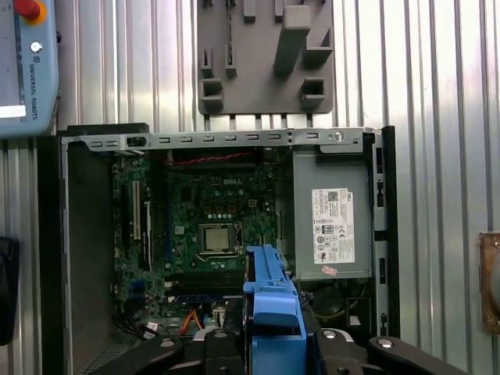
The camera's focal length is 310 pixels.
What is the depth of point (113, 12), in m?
0.48
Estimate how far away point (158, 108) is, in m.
0.48
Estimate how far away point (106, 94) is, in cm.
47.9
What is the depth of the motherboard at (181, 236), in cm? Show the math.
True size ≈ 24.3 cm
Opposite edges: (114, 237), (276, 235)
Apparent size = √((276 − 114)² + (237 − 235)²) = 162 px
Depth = focal length × true size / apparent size = 310 × 24.3 / 162 = 46.5 cm
